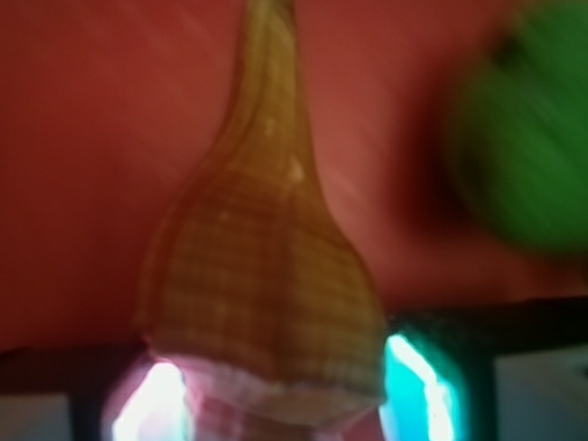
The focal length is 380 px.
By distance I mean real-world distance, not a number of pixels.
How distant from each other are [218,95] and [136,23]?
0.02 meters

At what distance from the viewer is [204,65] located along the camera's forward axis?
0.248ft

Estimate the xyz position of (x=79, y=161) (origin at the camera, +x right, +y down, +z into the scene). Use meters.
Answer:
(-0.043, -0.012, 0.074)

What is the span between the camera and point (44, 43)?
0.07m

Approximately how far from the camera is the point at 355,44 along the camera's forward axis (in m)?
0.08

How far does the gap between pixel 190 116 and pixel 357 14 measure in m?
0.04

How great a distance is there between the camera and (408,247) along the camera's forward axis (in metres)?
0.08

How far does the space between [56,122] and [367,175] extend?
6.4cm

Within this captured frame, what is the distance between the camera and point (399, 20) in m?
0.08

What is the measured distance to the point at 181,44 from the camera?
7.5cm

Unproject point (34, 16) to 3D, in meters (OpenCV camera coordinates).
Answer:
(-0.052, -0.041, 0.071)

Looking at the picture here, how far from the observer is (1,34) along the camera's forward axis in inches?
2.79

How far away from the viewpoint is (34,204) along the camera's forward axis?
73 mm

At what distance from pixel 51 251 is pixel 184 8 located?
56 millimetres

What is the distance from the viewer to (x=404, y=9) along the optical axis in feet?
0.26

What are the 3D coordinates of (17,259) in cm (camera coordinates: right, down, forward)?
(-5.6, 0.8, 7.3)

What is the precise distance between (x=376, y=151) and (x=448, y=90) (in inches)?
0.80

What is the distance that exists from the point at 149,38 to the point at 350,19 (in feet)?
0.13
